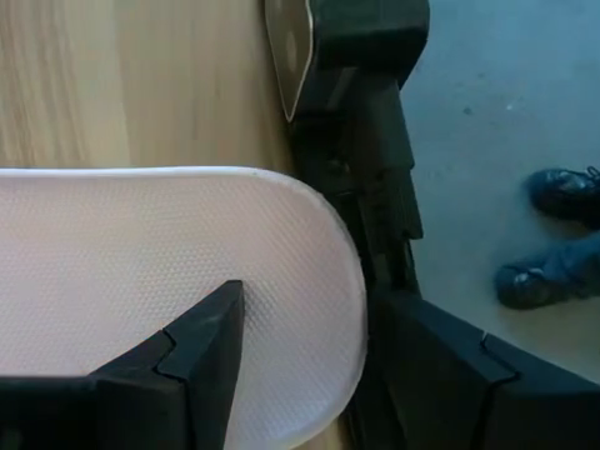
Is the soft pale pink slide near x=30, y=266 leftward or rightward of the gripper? left
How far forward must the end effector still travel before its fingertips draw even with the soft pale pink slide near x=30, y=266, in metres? 0.016
